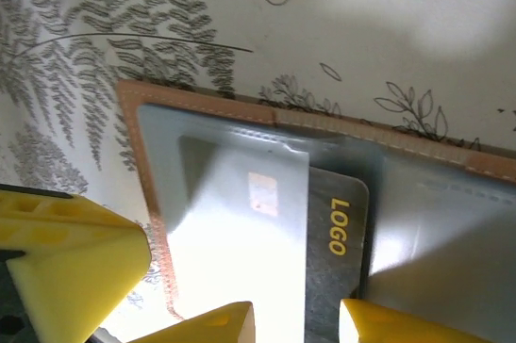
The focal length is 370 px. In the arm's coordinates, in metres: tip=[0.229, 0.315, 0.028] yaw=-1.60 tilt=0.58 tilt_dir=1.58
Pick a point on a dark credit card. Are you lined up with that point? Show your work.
Dark credit card: at (339, 234)
Where the gripper would land: (323, 286)
Error right in the picture ≈ 0.004 m
Error up in the picture ≈ 0.020 m
Picture right, in the arm's axes = (cos(yaw), sin(yaw)) = (cos(-1.60), sin(-1.60)) = (-0.029, -1.000)
Picture up, in the arm's axes = (-sin(yaw), cos(yaw)) = (1.000, -0.029)
Move = error right × picture right + error up × picture up = 0.004 × (-0.029, -1.000) + 0.020 × (1.000, -0.029) = (0.020, -0.005) m
Target = tip + move = (0.229, 0.315) + (0.020, -0.005) = (0.249, 0.310) m
Length of the move = √(0.020² + (-0.005)²) = 0.021 m
Lined up (within 0.02 m)? 0.021 ≥ 0.02, so no
